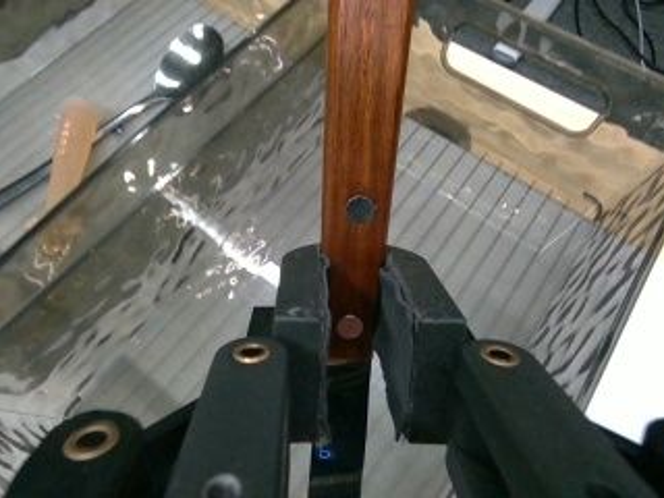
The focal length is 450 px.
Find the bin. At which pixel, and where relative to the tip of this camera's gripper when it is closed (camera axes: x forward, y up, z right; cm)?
(532, 258), offset (12.3, 0.2, 10.0)

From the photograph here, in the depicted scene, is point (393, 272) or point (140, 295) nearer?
point (393, 272)

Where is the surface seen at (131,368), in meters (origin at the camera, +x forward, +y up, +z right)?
(0.200, -0.055, -0.091)

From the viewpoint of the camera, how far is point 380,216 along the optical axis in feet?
0.28

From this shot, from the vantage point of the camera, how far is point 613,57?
198 mm

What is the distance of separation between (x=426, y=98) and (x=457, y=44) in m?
0.04

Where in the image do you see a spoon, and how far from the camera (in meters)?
[167,71], 0.256 meters

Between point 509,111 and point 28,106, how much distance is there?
0.28 m

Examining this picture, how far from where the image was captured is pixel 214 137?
0.618 feet

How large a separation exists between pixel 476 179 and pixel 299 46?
0.391 feet

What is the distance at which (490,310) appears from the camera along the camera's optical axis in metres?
0.22

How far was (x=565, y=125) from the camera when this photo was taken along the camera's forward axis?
23.2cm

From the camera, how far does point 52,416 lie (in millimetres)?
182

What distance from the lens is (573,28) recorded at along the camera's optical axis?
1.30m

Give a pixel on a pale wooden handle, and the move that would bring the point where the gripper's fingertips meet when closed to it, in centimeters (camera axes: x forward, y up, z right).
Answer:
(75, 146), offset (12.2, 6.2, -14.1)

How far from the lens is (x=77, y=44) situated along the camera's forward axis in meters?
0.28

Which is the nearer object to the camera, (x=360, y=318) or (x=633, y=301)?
(x=360, y=318)

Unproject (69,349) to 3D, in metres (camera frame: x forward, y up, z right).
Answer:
(0.169, -0.039, -0.102)

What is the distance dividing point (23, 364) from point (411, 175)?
7.89 inches

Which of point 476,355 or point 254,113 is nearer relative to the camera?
point 476,355
